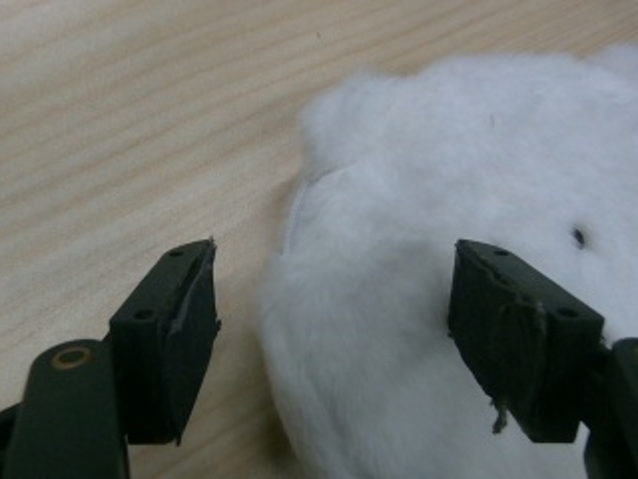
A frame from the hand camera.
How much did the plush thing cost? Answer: Can't tell from the photo.
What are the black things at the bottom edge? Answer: They are the fingers of a gripper.
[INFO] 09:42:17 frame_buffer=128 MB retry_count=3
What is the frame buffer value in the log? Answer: 128 MB
Which is farther away in this picture, point (74, 368) or the bear pouch located at (475, 188)? Answer: the bear pouch located at (475, 188)
Which one's further back, point (114, 296) or point (361, 80)? Answer: point (361, 80)
How far away does point (519, 64) sit from the point where this was shot in inches? Answer: 5.8 inches
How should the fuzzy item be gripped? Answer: Gently, without pulling its fur.
